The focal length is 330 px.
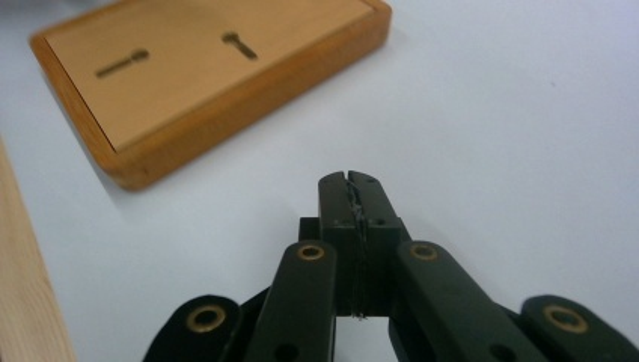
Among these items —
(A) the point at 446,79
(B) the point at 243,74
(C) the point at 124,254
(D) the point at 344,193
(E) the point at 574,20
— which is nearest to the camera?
(D) the point at 344,193

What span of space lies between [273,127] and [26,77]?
154mm

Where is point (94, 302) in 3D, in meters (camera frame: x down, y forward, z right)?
(0.047, 0.125, -0.086)

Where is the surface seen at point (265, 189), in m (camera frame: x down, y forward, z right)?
(0.004, 0.150, -0.024)

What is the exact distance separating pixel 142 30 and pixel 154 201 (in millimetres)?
98

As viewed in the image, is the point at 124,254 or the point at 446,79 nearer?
the point at 124,254

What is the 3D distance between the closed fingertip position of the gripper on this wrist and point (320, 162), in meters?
0.048

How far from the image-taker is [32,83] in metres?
0.189

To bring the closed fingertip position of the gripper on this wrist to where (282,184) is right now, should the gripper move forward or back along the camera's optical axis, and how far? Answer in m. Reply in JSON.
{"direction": "forward", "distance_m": 0.039}

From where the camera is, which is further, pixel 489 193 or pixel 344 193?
pixel 489 193

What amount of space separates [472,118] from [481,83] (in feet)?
0.091

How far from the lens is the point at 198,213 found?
0.144 metres

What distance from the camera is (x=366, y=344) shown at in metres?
0.116

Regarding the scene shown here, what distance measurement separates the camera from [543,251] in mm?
132

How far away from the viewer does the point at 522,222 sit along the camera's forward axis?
0.139m

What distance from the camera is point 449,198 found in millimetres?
146

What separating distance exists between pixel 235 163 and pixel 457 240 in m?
0.105

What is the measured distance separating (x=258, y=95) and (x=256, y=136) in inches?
0.80

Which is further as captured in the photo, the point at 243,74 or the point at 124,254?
the point at 243,74

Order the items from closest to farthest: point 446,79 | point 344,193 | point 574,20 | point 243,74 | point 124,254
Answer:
point 344,193, point 124,254, point 243,74, point 446,79, point 574,20

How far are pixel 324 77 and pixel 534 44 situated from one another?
13.3 cm

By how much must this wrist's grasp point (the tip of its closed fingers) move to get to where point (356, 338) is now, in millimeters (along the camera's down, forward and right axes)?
(50, 4, 5)

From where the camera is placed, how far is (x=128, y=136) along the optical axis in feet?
0.459

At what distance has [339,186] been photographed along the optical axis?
0.093 metres

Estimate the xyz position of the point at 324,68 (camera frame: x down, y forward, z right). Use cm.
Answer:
(-6.1, 17.8, 0.3)

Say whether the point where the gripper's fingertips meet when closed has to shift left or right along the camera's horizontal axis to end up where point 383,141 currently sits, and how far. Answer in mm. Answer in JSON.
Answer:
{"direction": "right", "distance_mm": 23}

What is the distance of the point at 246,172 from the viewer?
155 millimetres
